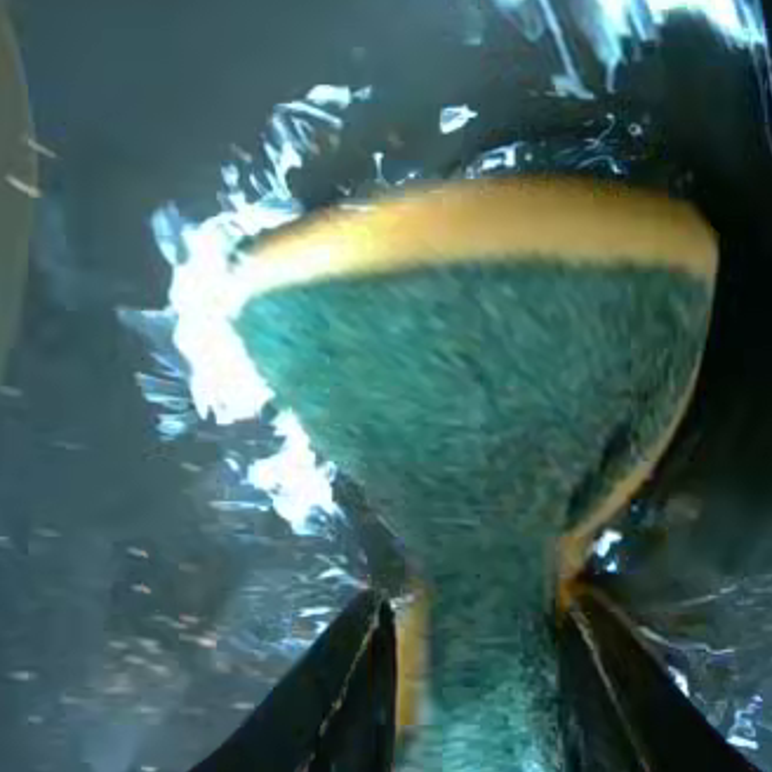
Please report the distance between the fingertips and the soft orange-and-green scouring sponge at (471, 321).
~42 millimetres.

